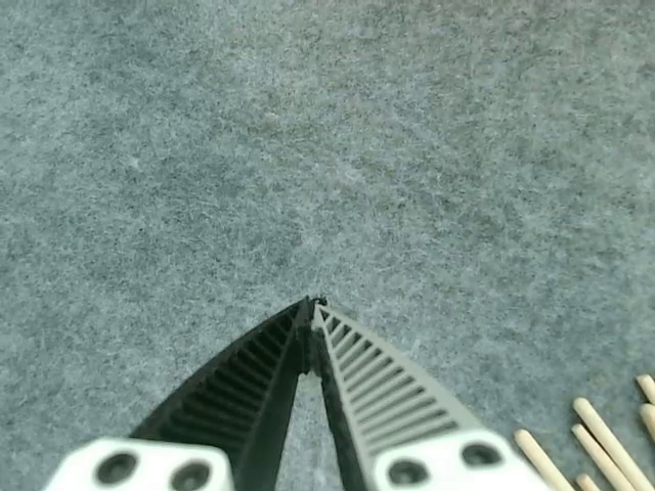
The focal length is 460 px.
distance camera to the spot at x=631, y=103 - 19 cm
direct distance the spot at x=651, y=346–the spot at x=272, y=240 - 15 cm
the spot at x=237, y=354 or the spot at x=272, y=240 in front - The spot at x=237, y=354
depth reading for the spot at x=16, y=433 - 17 cm
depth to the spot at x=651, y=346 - 17 cm
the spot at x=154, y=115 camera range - 19 cm
